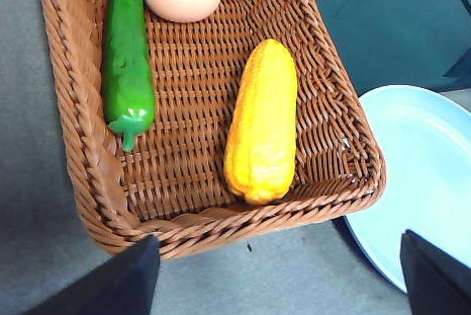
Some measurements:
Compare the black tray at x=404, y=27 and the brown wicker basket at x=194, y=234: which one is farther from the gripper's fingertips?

The black tray.

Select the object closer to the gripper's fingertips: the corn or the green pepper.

The corn.

